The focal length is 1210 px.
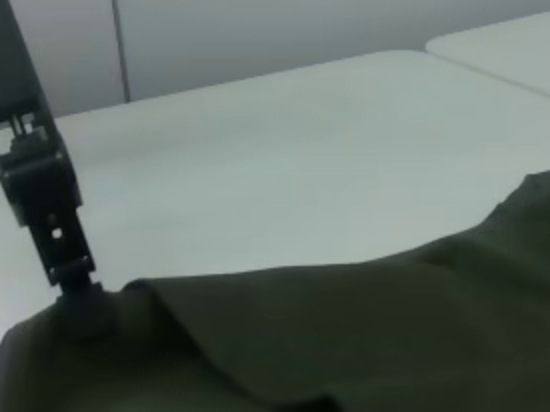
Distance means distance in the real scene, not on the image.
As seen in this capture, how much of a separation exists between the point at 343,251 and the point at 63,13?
372 millimetres

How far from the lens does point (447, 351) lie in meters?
0.45

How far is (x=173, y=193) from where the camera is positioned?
2.120 feet

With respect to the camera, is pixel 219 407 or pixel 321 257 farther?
pixel 321 257

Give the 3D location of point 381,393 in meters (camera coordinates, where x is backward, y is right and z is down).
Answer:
(-0.423, 0.037, 0.065)

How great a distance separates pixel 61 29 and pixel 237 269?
0.36m

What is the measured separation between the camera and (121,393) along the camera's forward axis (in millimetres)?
441

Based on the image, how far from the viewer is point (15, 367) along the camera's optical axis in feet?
1.47

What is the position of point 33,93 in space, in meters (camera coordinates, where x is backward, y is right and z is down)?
(-0.441, -0.088, -0.041)

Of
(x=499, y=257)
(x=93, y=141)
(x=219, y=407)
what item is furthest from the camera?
(x=93, y=141)

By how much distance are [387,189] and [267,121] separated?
0.498ft

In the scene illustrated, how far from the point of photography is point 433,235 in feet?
1.85

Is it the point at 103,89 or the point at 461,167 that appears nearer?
the point at 461,167

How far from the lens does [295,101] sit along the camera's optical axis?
788 millimetres

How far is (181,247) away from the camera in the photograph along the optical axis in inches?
22.72

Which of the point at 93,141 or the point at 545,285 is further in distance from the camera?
the point at 93,141

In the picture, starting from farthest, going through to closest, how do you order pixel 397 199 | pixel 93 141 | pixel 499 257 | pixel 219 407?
pixel 93 141
pixel 397 199
pixel 499 257
pixel 219 407

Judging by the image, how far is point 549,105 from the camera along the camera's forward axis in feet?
2.40

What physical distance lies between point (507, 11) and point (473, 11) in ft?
0.10

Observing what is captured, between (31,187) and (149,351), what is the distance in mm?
80

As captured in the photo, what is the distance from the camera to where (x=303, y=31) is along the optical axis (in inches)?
36.02

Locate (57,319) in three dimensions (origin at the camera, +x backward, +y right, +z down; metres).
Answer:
(-0.473, -0.085, 0.044)

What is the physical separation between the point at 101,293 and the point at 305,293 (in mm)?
81
